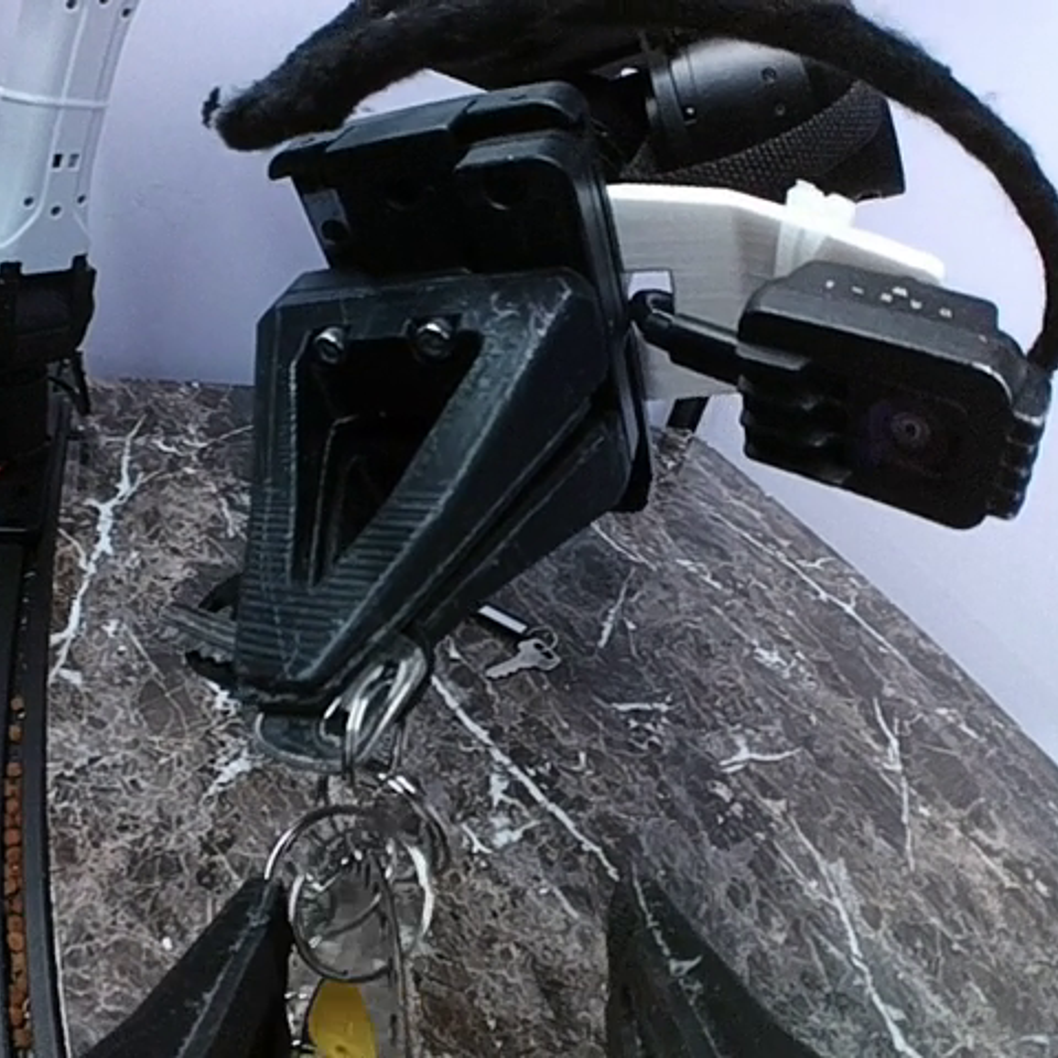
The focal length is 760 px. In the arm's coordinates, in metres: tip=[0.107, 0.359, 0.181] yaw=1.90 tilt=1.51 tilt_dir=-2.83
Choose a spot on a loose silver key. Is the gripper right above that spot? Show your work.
Loose silver key: at (523, 655)
Where the gripper would land: below the picture
Gap right in the picture ≈ 0.093 m
Gap up in the picture ≈ 0.286 m
Picture right, in the arm's axes = (cos(yaw), sin(yaw)) = (cos(1.90), sin(1.90)) = (-0.323, 0.946)
Picture up, in the arm's axes = (-sin(yaw), cos(yaw)) = (-0.946, -0.323)
Move = gap right * picture right + gap up * picture up = 0.093 * (-0.323, 0.946) + 0.286 * (-0.946, -0.323) = (-0.301, -0.004) m
Goal = tip + move = (0.107, 0.359) + (-0.301, -0.004) = (-0.194, 0.355) m
Distance to move = sqrt((-0.301)^2 + (-0.004)^2) = 0.301 m
Lined up (within 0.02 m)? 0.301 >= 0.02, so no
